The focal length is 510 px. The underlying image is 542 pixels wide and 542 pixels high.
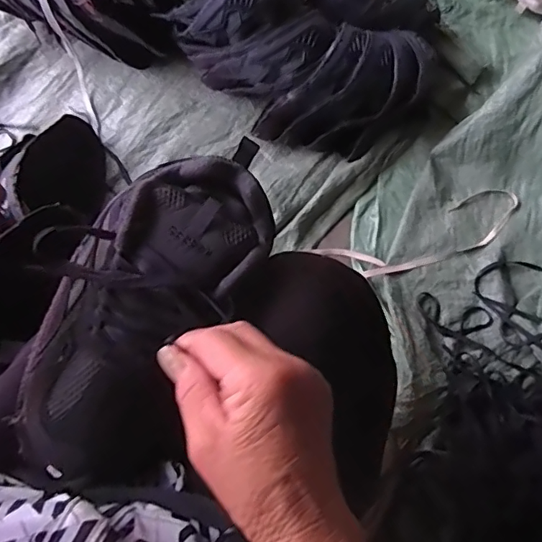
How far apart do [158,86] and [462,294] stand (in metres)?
0.627

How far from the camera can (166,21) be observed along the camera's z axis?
0.765 meters

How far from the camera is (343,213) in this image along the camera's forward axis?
82.3 centimetres

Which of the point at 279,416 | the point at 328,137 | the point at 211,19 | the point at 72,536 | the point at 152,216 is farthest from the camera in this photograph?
the point at 328,137

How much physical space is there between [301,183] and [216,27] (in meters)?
0.269

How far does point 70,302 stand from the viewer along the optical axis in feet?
1.264

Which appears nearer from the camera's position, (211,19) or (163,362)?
(163,362)

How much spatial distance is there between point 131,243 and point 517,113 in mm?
639

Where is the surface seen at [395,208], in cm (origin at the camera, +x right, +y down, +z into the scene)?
(20.4, -10.5, 81.1)

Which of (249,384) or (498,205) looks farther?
(498,205)

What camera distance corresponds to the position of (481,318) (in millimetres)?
774

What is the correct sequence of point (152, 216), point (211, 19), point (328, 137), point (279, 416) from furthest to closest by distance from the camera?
point (328, 137)
point (211, 19)
point (152, 216)
point (279, 416)

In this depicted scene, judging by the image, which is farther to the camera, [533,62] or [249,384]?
[533,62]

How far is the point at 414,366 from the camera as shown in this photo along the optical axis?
0.691 metres

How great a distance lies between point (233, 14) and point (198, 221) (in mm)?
459

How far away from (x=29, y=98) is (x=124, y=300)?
2.376 feet

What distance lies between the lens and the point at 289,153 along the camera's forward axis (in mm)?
850

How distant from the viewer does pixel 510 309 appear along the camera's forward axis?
0.766 metres

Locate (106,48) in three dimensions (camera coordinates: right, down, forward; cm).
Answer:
(-27.9, -37.9, 83.6)

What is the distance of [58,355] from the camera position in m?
0.376

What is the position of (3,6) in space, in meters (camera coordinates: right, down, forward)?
(-0.456, -0.454, 0.841)

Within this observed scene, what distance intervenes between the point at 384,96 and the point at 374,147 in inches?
3.99

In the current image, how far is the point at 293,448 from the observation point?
26.5cm
